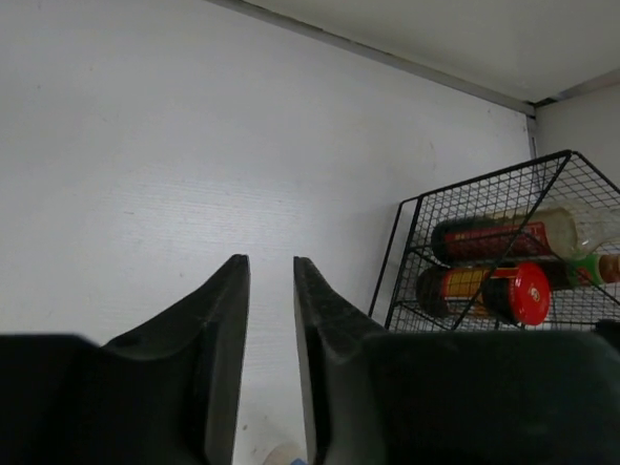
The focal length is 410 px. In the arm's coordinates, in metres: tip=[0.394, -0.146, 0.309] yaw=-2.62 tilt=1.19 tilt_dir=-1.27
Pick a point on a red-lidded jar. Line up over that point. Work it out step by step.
Red-lidded jar: pixel (513, 296)
Where the gripper would land: (139, 300)
Offset right in the image ≈ 0.330 m
Offset up in the image ≈ 0.001 m
Image right, in the arm's axes = (cos(yaw), sin(yaw)) = (cos(-2.62), sin(-2.62)) = (-0.867, -0.498)
Image up, in the arm's axes = (-sin(yaw), cos(yaw)) = (0.498, -0.867)
Move = offset right × image right + offset up × image up = 0.330 × (-0.867, -0.498) + 0.001 × (0.498, -0.867) = (-0.286, -0.165) m
Goal = tip + move = (0.394, -0.146) + (-0.286, -0.165) = (0.108, -0.311) m
Length of the move = √((-0.286)² + (-0.165)²) = 0.330 m
Lined up before the move (within 0.02 m)? 0.330 ≥ 0.02, so no
